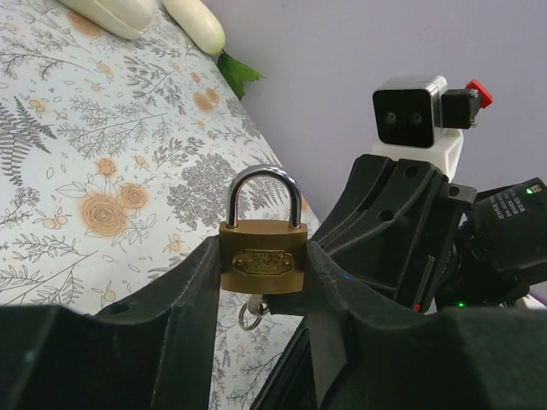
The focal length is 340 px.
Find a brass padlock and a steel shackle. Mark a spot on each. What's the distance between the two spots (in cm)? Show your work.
Brass padlock: pixel (262, 251), depth ≈ 13.5 cm
Steel shackle: pixel (255, 171), depth ≈ 13.1 cm
Difference in the image plane ≈ 3.2 cm
Depth difference = 13.5 - 13.1 = 0.4 cm
Straight-line distance = √(difference in the image plane² + depth difference²) = √(3.2² + 0.4²) = 3.2 cm
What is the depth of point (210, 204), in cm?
42.9
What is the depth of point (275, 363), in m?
0.381
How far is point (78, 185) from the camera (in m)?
0.306
